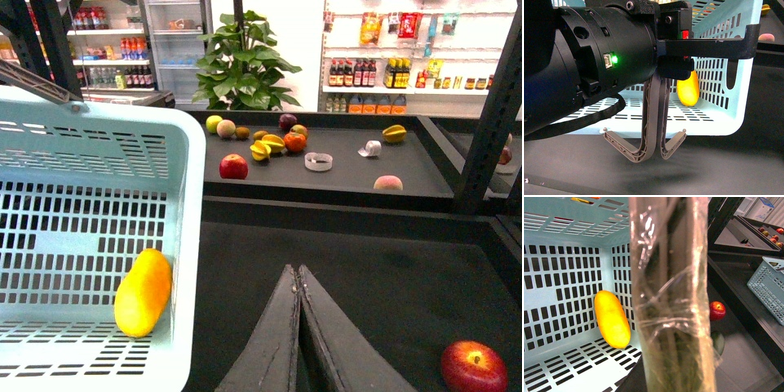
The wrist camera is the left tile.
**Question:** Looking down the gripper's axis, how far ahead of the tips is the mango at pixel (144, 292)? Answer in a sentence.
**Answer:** The along-axis distance from the fingertips to the mango at pixel (144, 292) works out to 210 millimeters.

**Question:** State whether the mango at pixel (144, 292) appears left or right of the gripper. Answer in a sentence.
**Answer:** Relative to my fingers, the mango at pixel (144, 292) is on my left.

